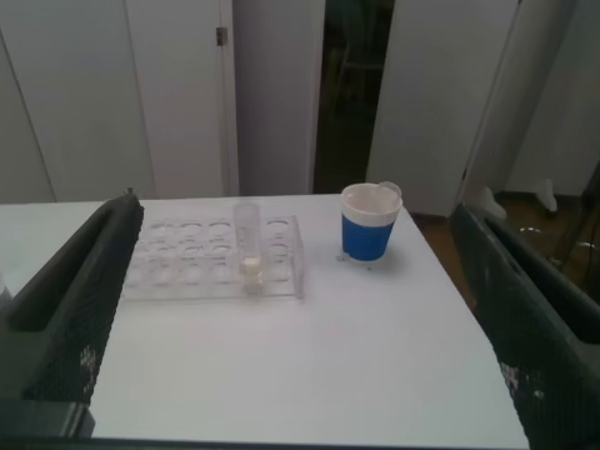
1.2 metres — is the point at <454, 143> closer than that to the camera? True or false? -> False
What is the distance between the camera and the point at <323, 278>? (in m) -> 0.540 metres
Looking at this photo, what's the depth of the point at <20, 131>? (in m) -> 1.322 metres
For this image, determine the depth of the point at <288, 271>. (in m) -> 0.504 metres
